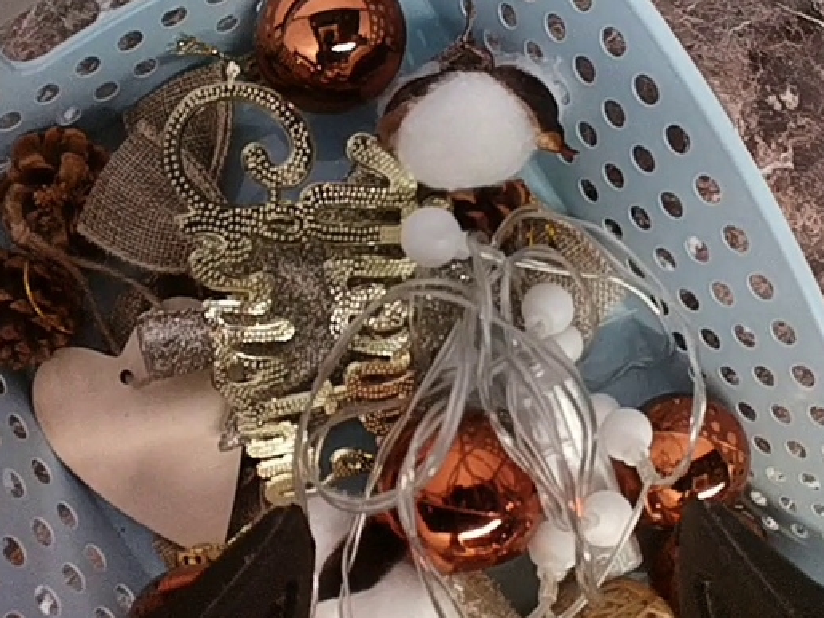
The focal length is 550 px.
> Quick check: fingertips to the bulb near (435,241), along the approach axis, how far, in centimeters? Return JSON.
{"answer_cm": 6.7}
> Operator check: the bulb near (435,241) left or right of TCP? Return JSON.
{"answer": "left"}
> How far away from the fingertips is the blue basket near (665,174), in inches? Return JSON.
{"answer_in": 3.9}
